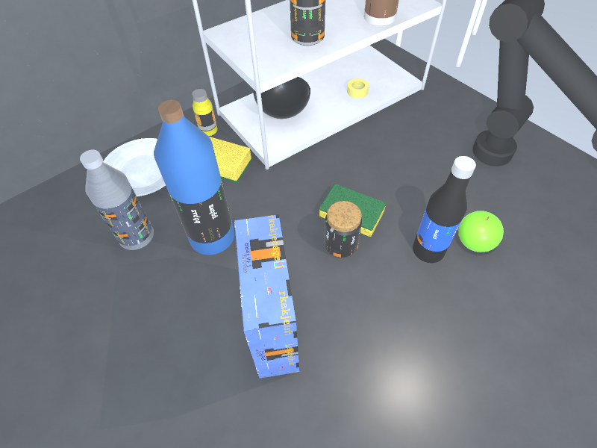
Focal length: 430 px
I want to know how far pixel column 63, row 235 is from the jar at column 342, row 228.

Approx. 0.551 m

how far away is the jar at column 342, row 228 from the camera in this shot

Approx. 0.720 m

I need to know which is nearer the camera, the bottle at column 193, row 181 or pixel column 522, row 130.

The bottle at column 193, row 181

